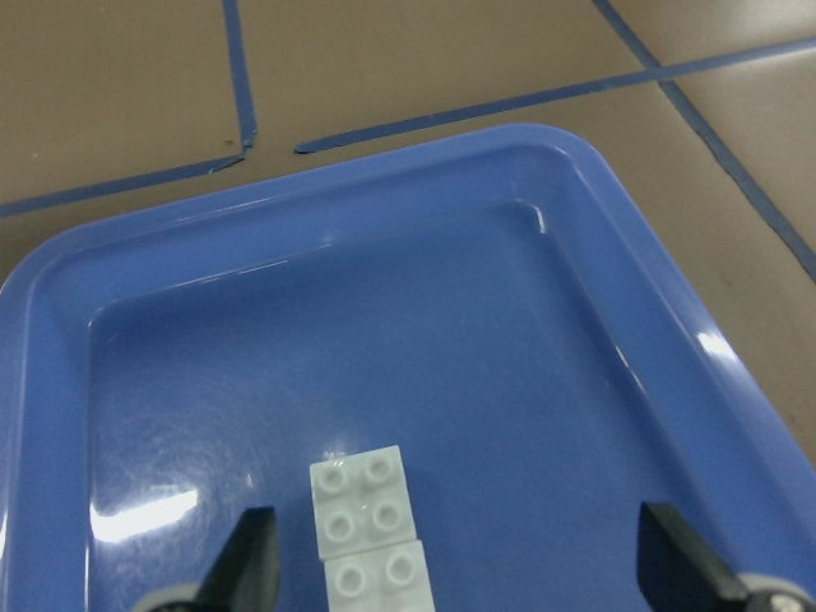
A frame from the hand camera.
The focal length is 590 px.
What's the depth to the blue tray near x=466, y=300? -> 263 mm
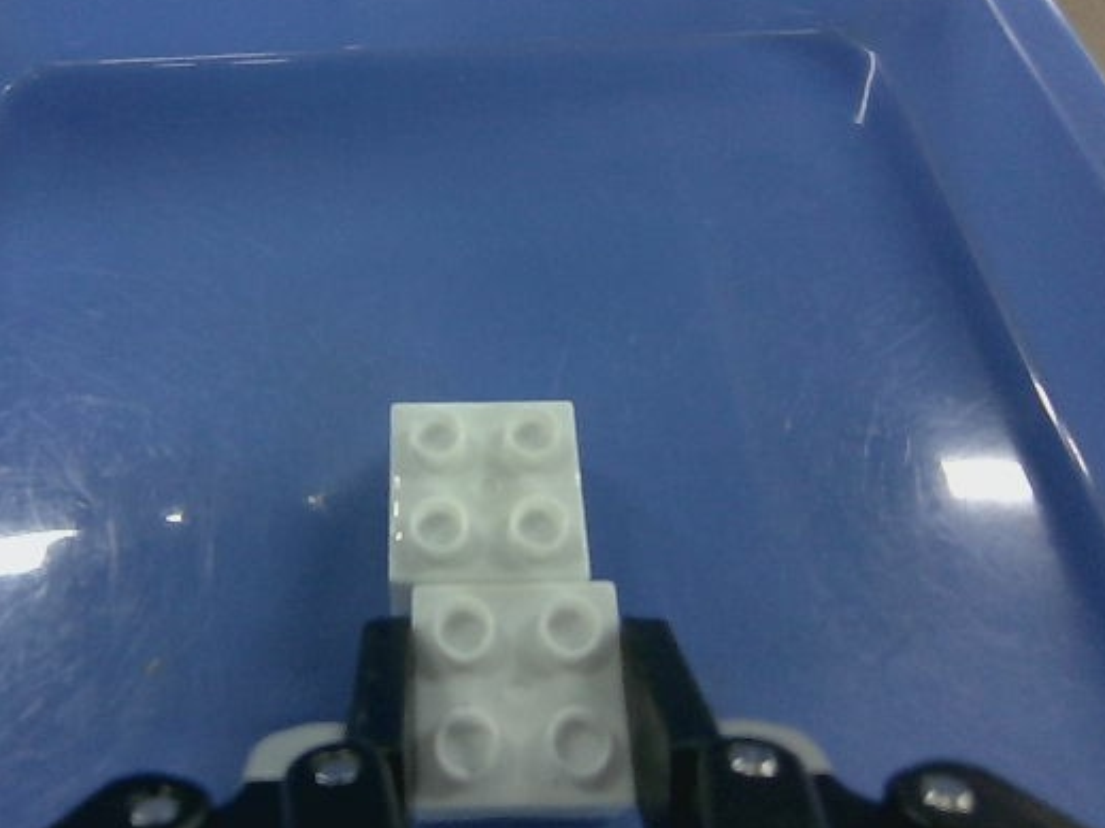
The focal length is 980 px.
What's the depth to the blue tray near x=162, y=188? -> 222 mm
